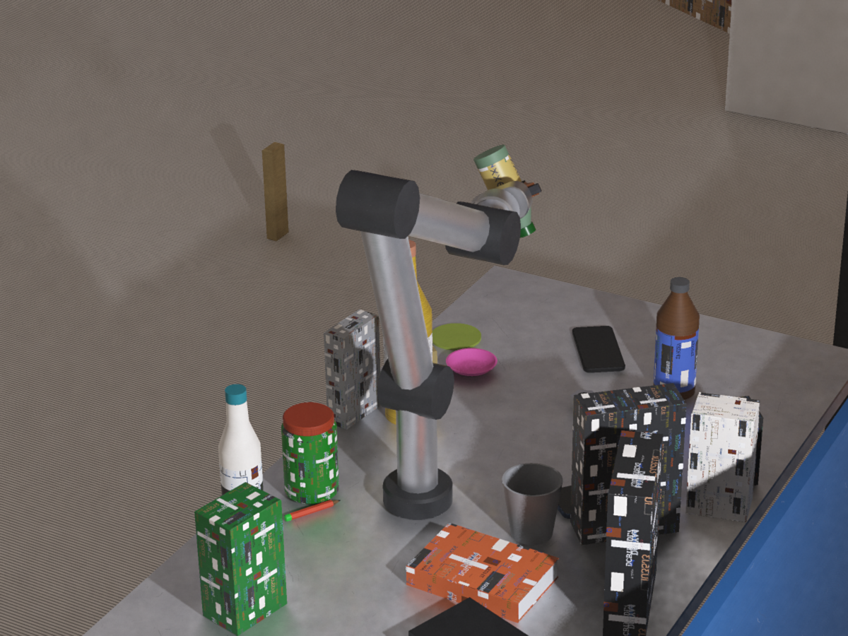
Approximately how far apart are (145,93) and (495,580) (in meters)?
4.011

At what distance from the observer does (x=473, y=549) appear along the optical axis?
282.0 cm

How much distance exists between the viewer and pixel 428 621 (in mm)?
2667

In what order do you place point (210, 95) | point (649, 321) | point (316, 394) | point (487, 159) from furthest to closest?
point (210, 95), point (316, 394), point (649, 321), point (487, 159)

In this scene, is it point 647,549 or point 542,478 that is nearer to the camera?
point 647,549

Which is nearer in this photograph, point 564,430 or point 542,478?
point 542,478

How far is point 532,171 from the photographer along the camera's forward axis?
5.928m

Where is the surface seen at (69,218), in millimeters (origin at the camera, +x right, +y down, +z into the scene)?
(-998, -280, 5690)

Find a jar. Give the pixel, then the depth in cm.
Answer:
[309,453], 293.1 cm

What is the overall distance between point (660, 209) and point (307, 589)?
3.085 m

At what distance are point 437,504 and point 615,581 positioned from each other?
37.4cm

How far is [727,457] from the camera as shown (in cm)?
288.3

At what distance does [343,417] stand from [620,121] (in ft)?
10.696

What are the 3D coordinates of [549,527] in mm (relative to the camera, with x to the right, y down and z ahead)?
(179, 298, 2877)

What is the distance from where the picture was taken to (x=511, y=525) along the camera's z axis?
2886mm

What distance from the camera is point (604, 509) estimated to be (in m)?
2.859

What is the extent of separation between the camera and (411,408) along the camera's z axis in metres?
2.862

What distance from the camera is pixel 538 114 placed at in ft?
20.672
